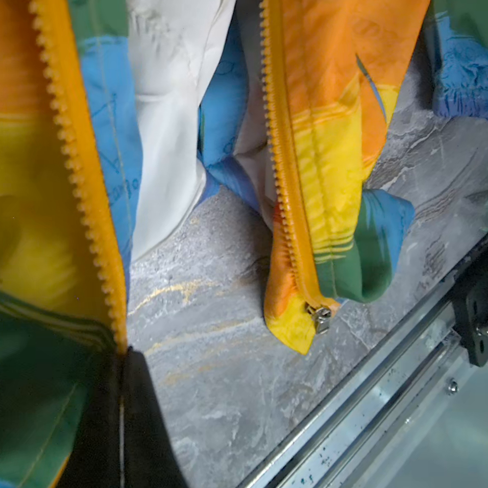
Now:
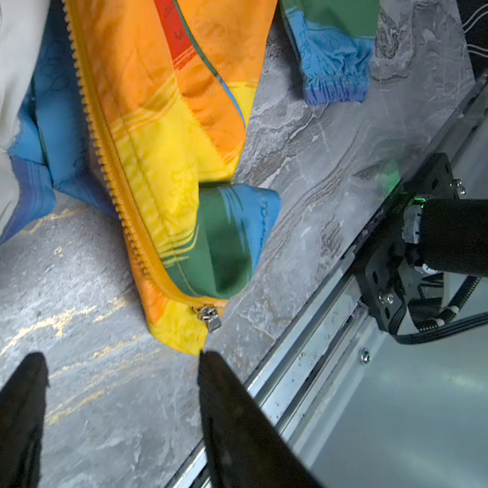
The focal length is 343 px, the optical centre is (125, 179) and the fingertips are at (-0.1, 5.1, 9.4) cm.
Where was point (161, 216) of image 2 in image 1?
[326, 212]
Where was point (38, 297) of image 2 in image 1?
[172, 261]
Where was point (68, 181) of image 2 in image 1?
[216, 166]
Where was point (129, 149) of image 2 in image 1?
[308, 141]
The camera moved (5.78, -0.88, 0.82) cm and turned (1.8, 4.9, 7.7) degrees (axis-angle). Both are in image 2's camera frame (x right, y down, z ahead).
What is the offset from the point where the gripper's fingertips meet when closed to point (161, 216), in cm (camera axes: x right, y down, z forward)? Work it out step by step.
Same point in image 1: (326, 212)
Lens distortion: small
With the camera's turn undone = (326, 212) rotated by (-1.8, -4.9, -7.7) degrees = (292, 197)
Parallax in x = 292 - 161 = 131 px
Pixels from centre = 292 - 125 = 167 px
Depth = (focal length * move right - pixels from centre * move ahead) / parallax = (343 * 5.78 - 167 * 0.82) / 131 = (1982.54 - 136.94) / 131 = 1845.6 / 131 = 14.1 cm
Right of the camera = (x - centre x) * depth / focal length = (161 - 125) * 14.1 / 343 = 1.5 cm
Down from the camera = (y - centre y) * depth / focal length = (216 - 179) * 14.1 / 343 = 1.5 cm
From the fingertips = (right, down, depth) - fingertips = (1.5, 1.5, 14.1) - (-0.1, 5.1, 9.4) = (1.6, -3.6, 4.7) cm
Between the fingers? no
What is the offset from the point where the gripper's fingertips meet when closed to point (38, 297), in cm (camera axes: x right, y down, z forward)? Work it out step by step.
Same point in image 1: (172, 261)
Lens distortion: small
With the camera's turn undone = (172, 261) rotated by (-1.8, -4.9, -7.7) degrees = (154, 267)
Parallax in x = 154 - 38 = 116 px
Pixels from centre = 154 - 125 = 29 px
Depth = (focal length * move right - pixels from centre * move ahead) / parallax = (343 * 5.78 - 29 * 0.82) / 116 = (1982.54 - 23.78) / 116 = 1958.76 / 116 = 16.9 cm
Right of the camera ~ -4.3 cm
Down from the camera ~ 5.5 cm
From the fingertips = (right, down, depth) - fingertips = (-4.3, 5.5, 16.9) - (-0.1, 5.1, 9.4) = (-4.2, 0.4, 7.5) cm
Between the fingers? no
